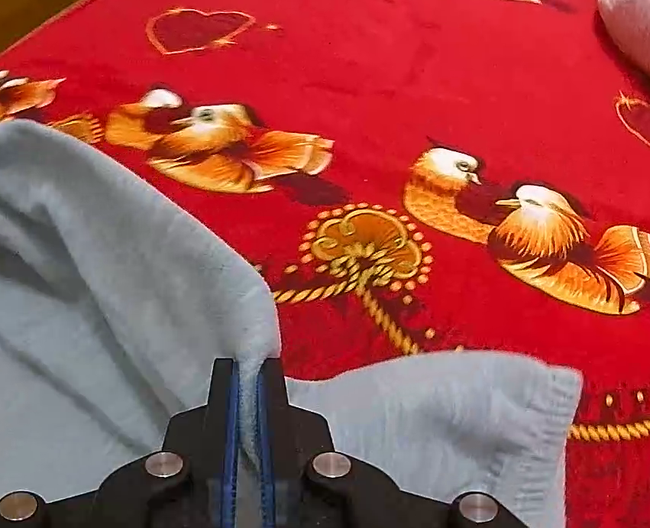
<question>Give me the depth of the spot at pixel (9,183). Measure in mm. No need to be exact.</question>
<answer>197mm</answer>
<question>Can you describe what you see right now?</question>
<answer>My black gripper is pinching a pale grey-blue cloth item lying on a bright red cover decorated with golden birds, hearts and rope patterns.</answer>
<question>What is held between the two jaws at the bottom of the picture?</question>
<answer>It is a piece of soft, light grey-blue fabric that looks like a garment.</answer>
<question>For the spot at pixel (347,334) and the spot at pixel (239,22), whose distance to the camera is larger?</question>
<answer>the spot at pixel (239,22)</answer>
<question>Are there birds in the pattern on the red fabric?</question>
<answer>Yes, there are.</answer>
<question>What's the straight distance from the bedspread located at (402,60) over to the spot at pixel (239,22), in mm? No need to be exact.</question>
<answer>221mm</answer>
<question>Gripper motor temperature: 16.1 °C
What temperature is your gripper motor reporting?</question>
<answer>16.1 °C</answer>
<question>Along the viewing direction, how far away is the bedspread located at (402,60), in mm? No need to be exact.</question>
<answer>449mm</answer>
